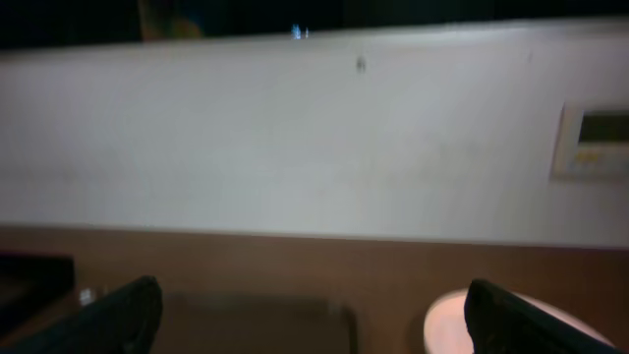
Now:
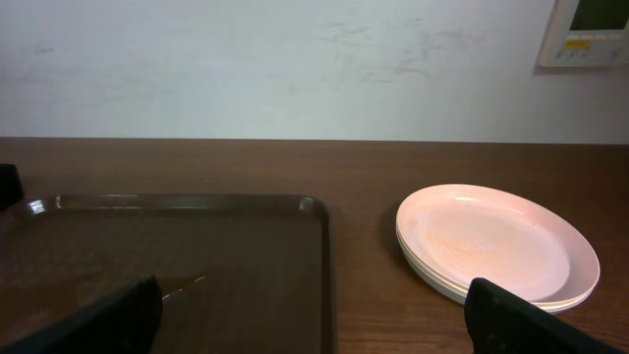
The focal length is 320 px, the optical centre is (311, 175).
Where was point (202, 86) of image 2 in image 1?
[241, 183]
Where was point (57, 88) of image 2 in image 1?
[115, 181]
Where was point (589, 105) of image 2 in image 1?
[612, 210]
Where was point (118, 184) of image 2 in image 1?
[158, 274]
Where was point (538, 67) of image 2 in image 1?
[553, 175]
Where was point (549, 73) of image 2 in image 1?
[566, 179]
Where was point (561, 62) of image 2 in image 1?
[576, 170]
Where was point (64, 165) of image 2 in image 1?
[111, 253]
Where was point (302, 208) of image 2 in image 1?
[331, 314]
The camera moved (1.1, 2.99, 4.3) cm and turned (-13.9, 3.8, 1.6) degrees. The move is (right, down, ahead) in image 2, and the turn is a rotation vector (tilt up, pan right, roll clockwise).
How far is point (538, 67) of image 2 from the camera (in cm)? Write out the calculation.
In image 1: (553, 175)
Lens distortion: small
Corrected for the turn = (553, 175) rotated by (13.9, -3.8, -1.6) degrees = (527, 91)
Shift in y = 91 - 67 = 24 px
Pixels from centre = 91 - 175 = -84 px
Depth = (focal length * move down - pixels from centre * move ahead) / shift = (320 * 2.99 - (-84) * 4.3) / 24 = (956.8 - (-361.2)) / 24 = 1318 / 24 = 54.9 cm
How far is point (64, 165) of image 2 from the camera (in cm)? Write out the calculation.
In image 1: (111, 253)
Lens distortion: small
Corrected for the turn = (111, 253) rotated by (13.9, -3.8, -1.6) degrees = (88, 181)
Shift in x = 88 - 64 = 24 px
Pixels from centre = 88 - 311 = -223 px
Depth = (focal length * move right - pixels from centre * move ahead) / shift = (320 * 1.1 - (-223) * 4.3) / 24 = (352 - (-958.9)) / 24 = 1310.9 / 24 = 54.6 cm
